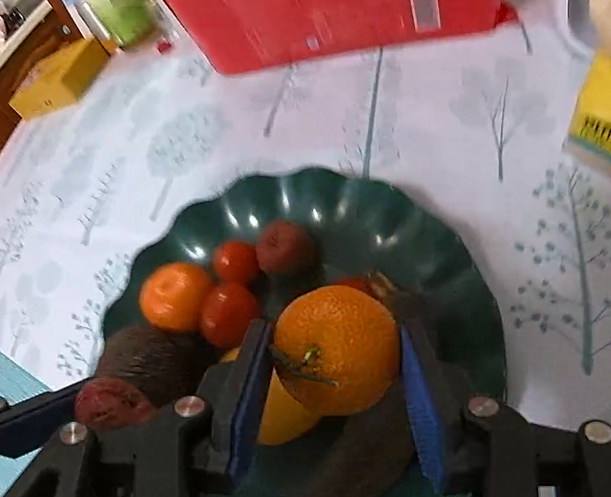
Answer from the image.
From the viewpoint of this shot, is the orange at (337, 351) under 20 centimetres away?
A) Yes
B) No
A)
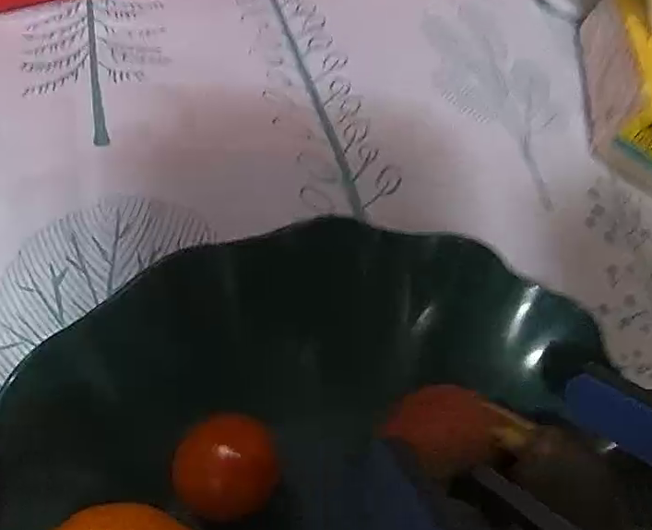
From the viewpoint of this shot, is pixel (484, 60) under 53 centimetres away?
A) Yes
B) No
A)
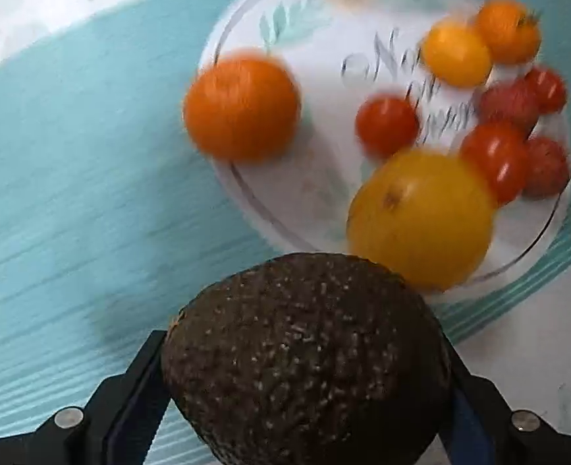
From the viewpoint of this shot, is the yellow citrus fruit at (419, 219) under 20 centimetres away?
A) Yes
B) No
A)
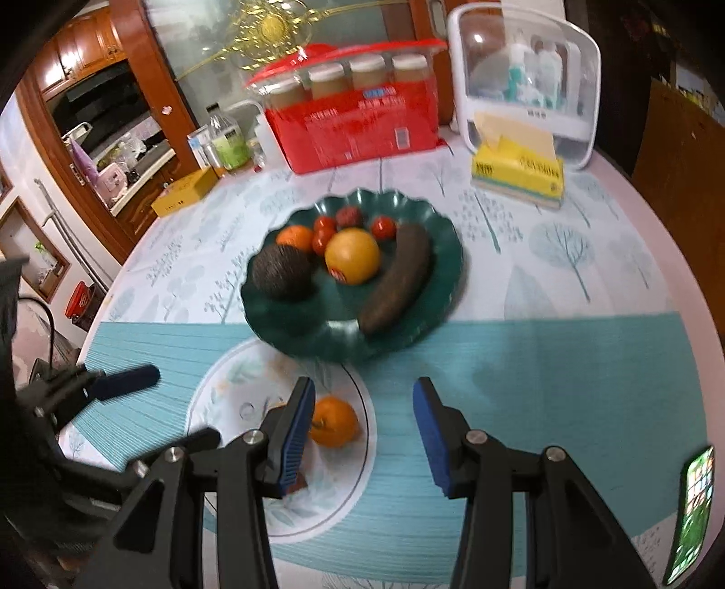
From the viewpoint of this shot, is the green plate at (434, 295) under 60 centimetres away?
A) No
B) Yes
B)
